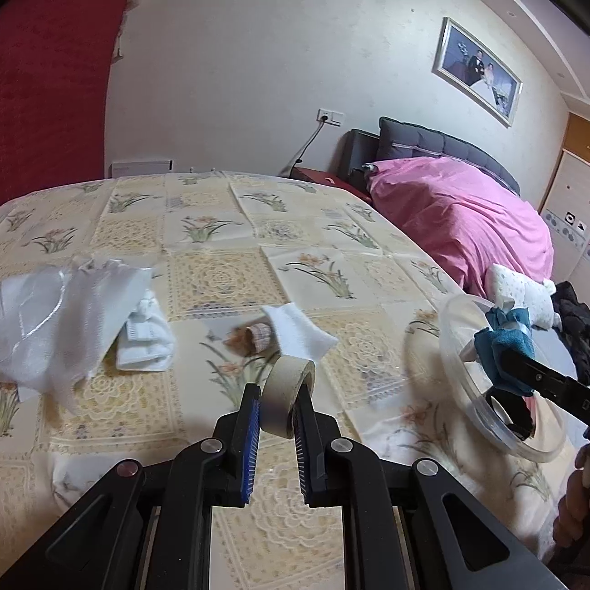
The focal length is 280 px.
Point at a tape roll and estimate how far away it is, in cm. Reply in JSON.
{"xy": [290, 371], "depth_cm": 11.8}
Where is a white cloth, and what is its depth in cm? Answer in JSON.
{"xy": [300, 339], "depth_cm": 21.5}
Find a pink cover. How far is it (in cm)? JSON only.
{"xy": [472, 224], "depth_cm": 89.9}
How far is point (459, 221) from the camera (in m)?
0.893
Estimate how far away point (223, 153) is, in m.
1.471
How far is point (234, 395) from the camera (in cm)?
17.7
